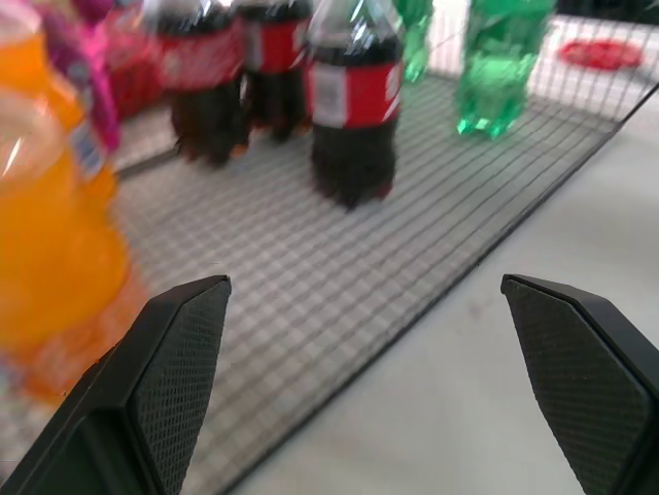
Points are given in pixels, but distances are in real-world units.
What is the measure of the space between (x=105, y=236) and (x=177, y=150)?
212mm

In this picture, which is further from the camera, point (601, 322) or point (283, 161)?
point (283, 161)

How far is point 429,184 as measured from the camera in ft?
0.98

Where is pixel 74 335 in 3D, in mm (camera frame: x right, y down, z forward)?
(-96, 33, 152)

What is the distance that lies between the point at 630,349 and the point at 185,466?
0.259ft

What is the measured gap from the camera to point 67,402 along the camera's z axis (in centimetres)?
5.9

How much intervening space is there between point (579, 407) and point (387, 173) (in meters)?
0.22

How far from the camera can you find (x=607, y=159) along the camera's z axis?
0.32 m

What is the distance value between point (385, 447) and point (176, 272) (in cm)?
15.1

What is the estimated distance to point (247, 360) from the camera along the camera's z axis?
19.8 cm

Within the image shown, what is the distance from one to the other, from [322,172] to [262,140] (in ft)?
0.30

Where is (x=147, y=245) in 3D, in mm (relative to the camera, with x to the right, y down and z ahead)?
(-115, -2, 257)

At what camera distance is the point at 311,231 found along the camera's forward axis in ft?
0.86

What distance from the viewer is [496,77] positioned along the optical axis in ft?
1.05

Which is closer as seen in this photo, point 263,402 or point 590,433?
point 590,433

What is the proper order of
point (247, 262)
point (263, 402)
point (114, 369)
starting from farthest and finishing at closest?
point (247, 262) → point (263, 402) → point (114, 369)

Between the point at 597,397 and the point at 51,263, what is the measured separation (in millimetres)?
154

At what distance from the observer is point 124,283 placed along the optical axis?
15.8 cm

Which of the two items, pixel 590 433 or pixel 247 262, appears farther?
pixel 247 262

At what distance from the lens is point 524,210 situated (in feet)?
0.89

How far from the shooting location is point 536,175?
30.3 centimetres

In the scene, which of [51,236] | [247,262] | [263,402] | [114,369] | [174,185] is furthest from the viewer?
[174,185]

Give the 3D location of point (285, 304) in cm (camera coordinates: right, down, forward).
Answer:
(-2.4, 3.0, 22.2)
